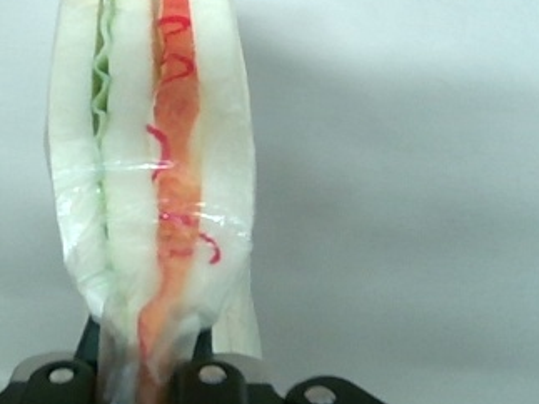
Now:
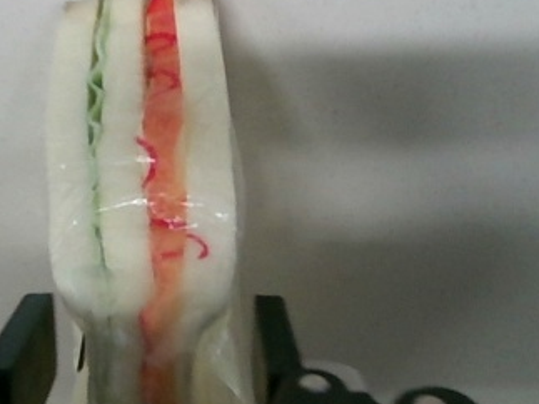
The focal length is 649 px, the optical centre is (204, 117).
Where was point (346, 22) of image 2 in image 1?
[435, 173]
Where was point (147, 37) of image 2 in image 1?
moved
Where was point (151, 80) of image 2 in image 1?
moved
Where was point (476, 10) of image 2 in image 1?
[521, 183]
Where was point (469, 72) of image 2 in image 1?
[507, 221]
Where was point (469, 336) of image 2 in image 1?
[463, 391]
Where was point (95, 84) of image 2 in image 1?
moved
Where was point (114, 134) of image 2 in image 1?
moved
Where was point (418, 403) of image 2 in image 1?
on the gripper
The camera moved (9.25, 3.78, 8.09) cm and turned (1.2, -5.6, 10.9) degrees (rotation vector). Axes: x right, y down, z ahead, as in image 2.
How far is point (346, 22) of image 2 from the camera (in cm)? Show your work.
In image 1: (435, 173)
Lens distortion: small
With the camera's turn undone = (435, 173) rotated by (-1.2, 5.6, -10.9) degrees = (517, 136)
Disparity in x = 517 - 346 = 171 px
Pixels from centre = 517 - 204 = 313 px
Depth = (focal length * move right - pixels from centre * move ahead) / disparity = (649 * 9.25 - 313 * 8.09) / 171 = (6003.25 - 2532.17) / 171 = 3471.08 / 171 = 20.3 cm
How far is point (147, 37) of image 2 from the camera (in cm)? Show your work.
In image 1: it moved, so can't triangulate
Estimated depth ~ 18.6 cm
